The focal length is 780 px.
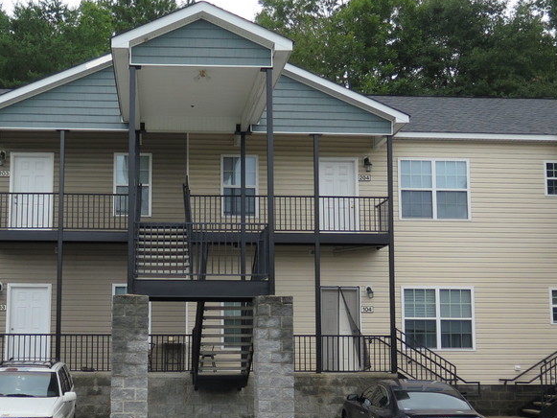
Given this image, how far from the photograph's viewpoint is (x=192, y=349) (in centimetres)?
1691

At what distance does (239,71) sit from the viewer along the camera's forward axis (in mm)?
14974

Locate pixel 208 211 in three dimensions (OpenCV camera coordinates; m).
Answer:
(-1.82, 0.06, 20.15)

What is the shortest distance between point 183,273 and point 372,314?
7952 mm

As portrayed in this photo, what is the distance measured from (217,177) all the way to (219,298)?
7155 mm

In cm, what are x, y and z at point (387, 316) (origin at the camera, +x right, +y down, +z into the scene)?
(283, 282, 2062)

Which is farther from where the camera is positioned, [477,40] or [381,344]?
[477,40]

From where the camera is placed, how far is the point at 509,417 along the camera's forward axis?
19.4 meters

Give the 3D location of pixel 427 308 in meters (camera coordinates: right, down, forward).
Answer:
(3.90, 2.63, 20.99)

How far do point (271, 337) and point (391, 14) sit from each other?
37949 millimetres

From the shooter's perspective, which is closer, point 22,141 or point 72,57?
point 22,141

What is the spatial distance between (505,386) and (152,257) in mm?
10179

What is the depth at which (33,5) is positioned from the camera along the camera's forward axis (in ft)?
137

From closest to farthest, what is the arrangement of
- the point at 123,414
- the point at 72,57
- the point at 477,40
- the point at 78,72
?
the point at 123,414, the point at 78,72, the point at 72,57, the point at 477,40

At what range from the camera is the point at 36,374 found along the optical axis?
13332 millimetres

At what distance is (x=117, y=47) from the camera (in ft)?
46.2

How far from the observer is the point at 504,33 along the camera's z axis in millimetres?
45429

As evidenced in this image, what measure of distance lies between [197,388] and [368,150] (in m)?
8.12

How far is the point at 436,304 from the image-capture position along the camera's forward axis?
828 inches

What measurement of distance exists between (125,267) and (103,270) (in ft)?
1.91

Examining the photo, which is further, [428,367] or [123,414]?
[428,367]

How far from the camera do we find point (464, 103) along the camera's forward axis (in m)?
25.2

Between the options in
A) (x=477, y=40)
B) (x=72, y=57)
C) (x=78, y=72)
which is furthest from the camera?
(x=477, y=40)
